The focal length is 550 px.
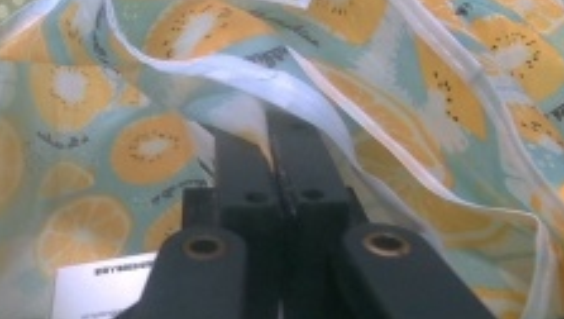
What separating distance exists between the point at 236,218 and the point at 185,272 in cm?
1.7

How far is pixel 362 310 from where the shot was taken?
67mm

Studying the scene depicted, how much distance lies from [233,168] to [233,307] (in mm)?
36

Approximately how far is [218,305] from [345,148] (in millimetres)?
68

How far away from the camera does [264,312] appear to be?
8.6 cm

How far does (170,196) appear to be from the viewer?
26.6cm

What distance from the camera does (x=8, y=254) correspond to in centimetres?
25.1

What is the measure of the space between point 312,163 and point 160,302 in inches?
1.59

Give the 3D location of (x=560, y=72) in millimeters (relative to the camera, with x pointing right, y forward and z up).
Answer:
(127, 269, 41)

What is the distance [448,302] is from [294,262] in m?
0.025

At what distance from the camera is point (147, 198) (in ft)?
0.871

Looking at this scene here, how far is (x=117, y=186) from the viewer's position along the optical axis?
10.66 inches

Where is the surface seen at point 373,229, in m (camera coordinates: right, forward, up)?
(0.012, 0.077, -0.009)

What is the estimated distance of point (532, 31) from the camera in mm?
285

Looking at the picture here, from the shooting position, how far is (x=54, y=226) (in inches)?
10.21

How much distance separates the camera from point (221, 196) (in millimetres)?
84

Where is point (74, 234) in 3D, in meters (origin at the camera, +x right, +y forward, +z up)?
(-0.101, 0.258, -0.036)

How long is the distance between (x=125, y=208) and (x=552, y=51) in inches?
8.58

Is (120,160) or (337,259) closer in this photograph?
(337,259)
